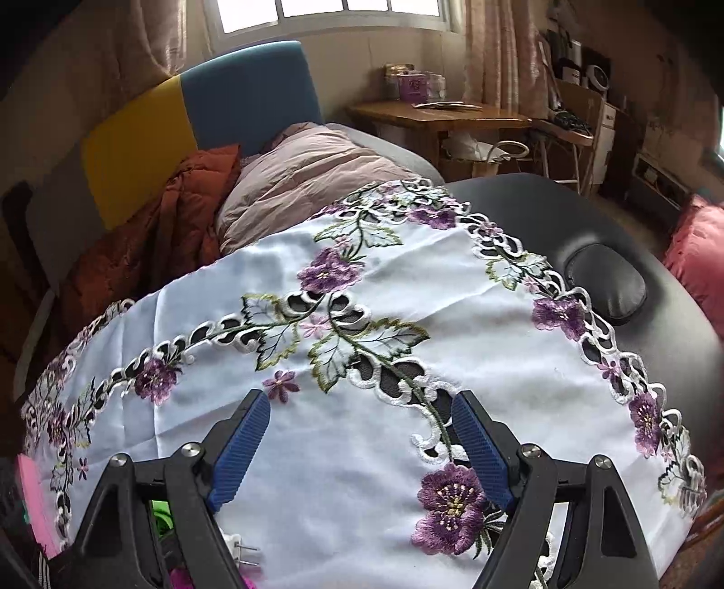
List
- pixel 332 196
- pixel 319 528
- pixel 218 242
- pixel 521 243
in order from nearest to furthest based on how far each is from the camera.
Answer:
pixel 319 528 < pixel 521 243 < pixel 332 196 < pixel 218 242

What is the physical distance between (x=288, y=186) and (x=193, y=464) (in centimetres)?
45.0

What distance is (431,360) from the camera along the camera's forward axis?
7.96 inches

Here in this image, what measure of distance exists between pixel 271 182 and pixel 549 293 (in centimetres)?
45.0

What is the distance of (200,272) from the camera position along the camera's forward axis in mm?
310

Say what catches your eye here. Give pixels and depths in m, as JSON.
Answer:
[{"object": "pinkish quilt", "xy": [308, 172], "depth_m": 0.420}, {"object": "rust-coloured jacket", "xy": [172, 217], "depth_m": 0.432}, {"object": "wooden desk", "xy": [435, 115], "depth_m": 0.626}]

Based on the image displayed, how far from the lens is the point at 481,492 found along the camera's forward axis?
0.135 metres

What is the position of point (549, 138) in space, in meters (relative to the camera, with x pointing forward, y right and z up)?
(0.985, 0.996, 0.940)

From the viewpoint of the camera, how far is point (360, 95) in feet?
2.893

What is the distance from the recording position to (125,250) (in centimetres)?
43.8

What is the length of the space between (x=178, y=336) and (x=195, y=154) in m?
0.521

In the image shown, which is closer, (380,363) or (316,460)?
(316,460)

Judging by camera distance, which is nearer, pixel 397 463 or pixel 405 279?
pixel 397 463

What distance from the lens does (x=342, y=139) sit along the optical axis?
0.493 metres

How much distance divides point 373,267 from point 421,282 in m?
0.050

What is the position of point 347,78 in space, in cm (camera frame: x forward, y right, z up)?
(81.6, -5.0, 96.5)

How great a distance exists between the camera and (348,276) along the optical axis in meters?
0.267

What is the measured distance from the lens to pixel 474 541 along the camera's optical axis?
0.116m
